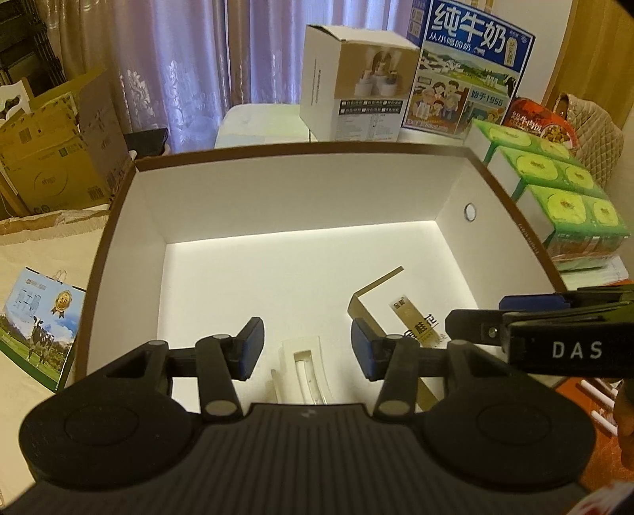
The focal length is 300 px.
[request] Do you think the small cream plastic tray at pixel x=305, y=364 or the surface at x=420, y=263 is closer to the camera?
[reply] the small cream plastic tray at pixel x=305, y=364
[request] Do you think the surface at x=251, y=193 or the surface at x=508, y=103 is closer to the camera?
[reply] the surface at x=251, y=193
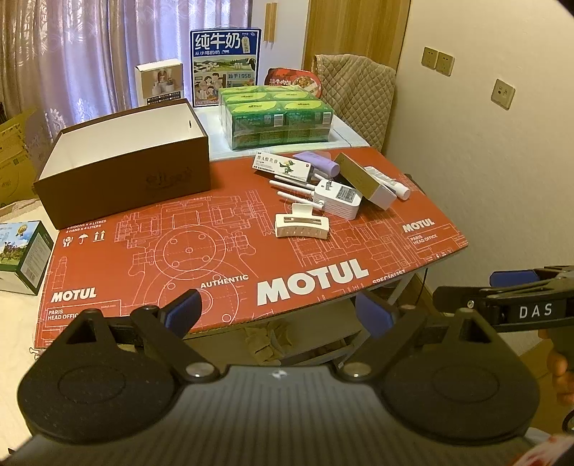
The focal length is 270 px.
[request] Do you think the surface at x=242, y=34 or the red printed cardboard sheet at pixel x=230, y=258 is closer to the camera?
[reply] the red printed cardboard sheet at pixel x=230, y=258
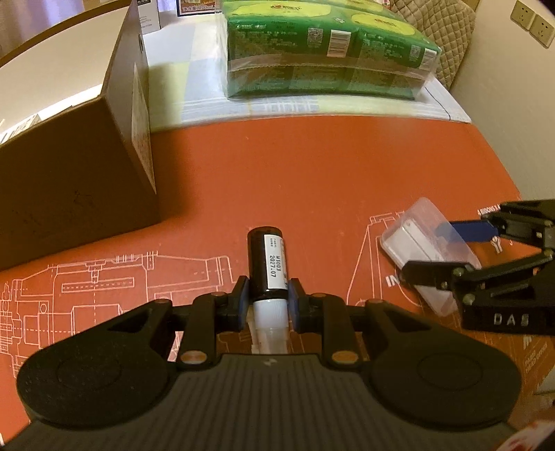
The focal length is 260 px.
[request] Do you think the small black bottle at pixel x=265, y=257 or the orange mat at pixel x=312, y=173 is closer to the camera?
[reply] the small black bottle
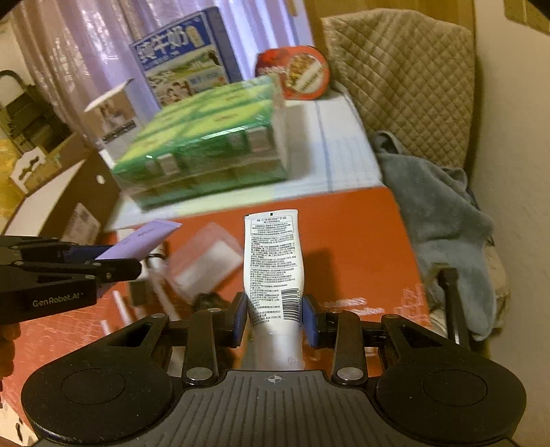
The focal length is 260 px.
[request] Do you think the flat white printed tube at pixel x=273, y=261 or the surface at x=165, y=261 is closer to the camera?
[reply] the flat white printed tube at pixel x=273, y=261
